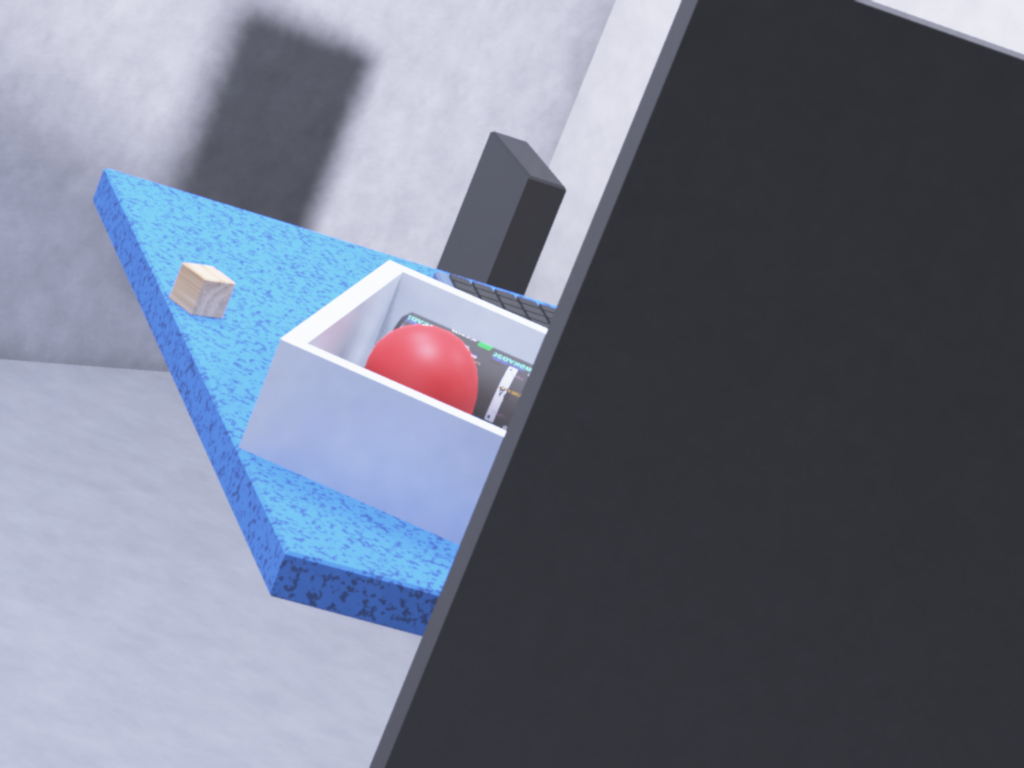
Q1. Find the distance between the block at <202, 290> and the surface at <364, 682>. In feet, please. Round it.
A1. 7

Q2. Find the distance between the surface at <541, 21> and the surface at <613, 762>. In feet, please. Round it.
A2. 13

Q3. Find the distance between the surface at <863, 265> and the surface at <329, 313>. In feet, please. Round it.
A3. 2

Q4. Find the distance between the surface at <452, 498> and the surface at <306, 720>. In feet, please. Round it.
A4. 7

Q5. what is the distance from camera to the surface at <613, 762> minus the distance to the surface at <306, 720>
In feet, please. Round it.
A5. -8

